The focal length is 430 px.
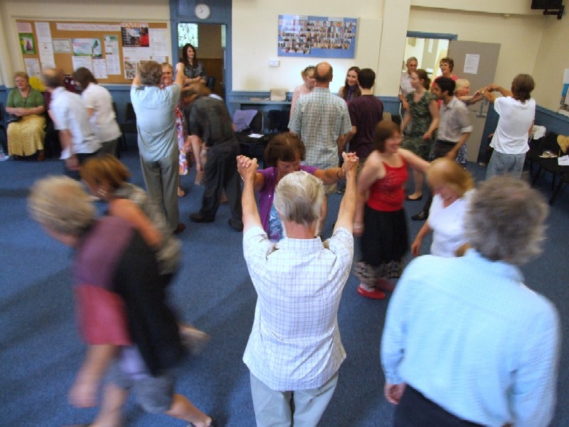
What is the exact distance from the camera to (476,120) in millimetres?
7125

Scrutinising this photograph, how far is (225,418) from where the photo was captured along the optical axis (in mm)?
2156

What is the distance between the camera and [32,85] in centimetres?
684

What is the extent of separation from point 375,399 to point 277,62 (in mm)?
5702

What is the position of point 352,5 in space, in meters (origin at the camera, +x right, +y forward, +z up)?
(1.06, 6.70, 3.24)

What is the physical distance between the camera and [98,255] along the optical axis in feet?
4.24

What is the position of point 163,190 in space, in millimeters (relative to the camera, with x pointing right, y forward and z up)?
(-1099, 3896, 209)

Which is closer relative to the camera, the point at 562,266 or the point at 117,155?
the point at 562,266

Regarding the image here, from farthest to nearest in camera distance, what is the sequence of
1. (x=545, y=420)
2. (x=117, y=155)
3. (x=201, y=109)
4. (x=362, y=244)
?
1. (x=117, y=155)
2. (x=201, y=109)
3. (x=362, y=244)
4. (x=545, y=420)

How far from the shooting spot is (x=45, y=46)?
6.73 m

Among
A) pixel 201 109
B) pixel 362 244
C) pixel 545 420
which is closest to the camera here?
pixel 545 420

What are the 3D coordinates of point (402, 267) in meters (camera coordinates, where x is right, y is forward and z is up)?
(0.84, 3.06, -0.39)

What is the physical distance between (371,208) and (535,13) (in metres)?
6.16

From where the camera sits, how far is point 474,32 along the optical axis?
701cm

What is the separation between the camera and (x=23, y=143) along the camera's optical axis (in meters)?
6.20

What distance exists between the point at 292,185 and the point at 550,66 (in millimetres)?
7161

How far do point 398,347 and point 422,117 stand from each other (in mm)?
3601

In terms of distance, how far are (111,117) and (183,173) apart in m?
1.31

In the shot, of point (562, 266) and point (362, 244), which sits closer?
point (362, 244)

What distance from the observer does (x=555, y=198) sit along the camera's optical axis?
18.1 feet

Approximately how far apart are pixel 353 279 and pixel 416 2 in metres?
5.22

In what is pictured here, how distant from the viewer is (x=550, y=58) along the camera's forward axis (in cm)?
676
